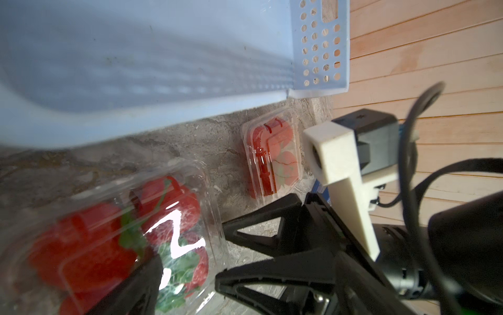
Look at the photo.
Operator: Check whether the container at pixel (72, 250) sits less than 5 centimeters away from the jaw tips.
Robot: no
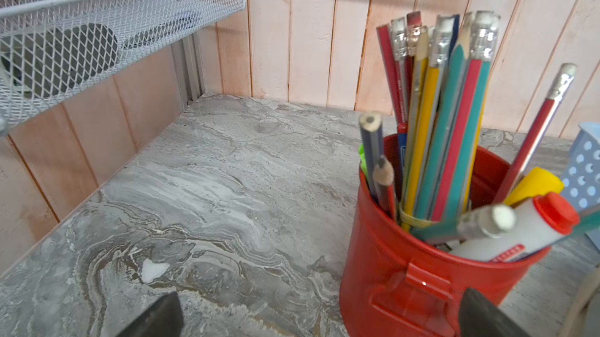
Operator: Check whether the red pencil cup at pixel (406, 282) sits less than 11 centimeters away from the jaw tips.
Robot: yes
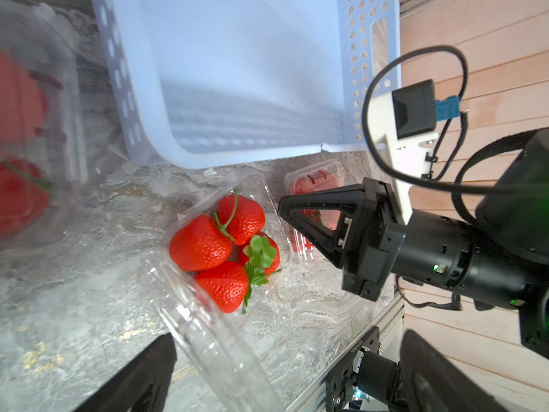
Operator: Check whether the container at pixel (241, 82) sits less than 48 centimeters away from the jaw tips.
Robot: yes
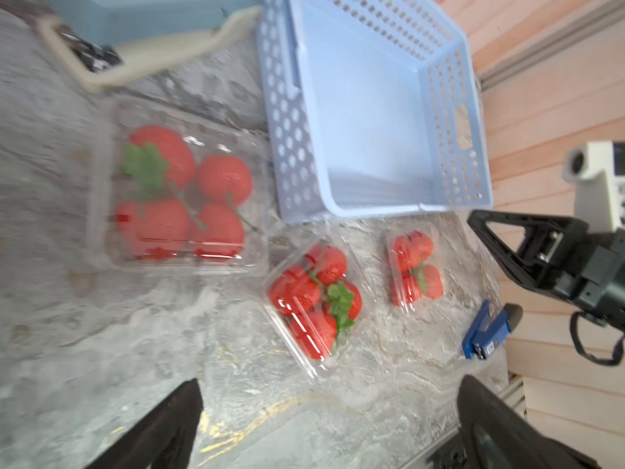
Operator: Check whether the container at pixel (377, 137) sits less than 50 centimeters away from the jaw tips.
Robot: yes
